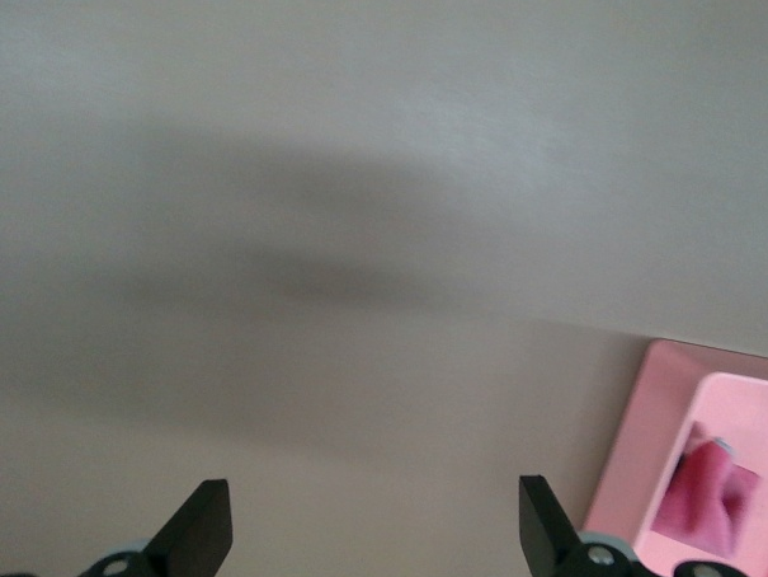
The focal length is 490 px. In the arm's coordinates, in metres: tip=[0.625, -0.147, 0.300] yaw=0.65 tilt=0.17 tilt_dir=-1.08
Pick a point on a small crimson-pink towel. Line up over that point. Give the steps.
Small crimson-pink towel: pixel (703, 510)
Where the gripper would land: (402, 280)
Gap right in the picture: about 0.266 m
Gap up in the picture: about -0.195 m
Picture right, in the arm's axes = (cos(yaw), sin(yaw)) = (cos(0.65), sin(0.65)) = (0.796, 0.605)
Picture up, in the arm's axes = (-sin(yaw), cos(yaw)) = (-0.605, 0.796)
Move = gap right * picture right + gap up * picture up = 0.266 * (0.796, 0.605) + (-0.195) * (-0.605, 0.796) = (0.330, 0.006) m
Goal = tip + move = (0.625, -0.147) + (0.330, 0.006) = (0.955, -0.141) m
Length of the move = sqrt(0.330^2 + 0.006^2) = 0.330 m
Already lined up (within 0.02 m)? 0.330 >= 0.02, so no
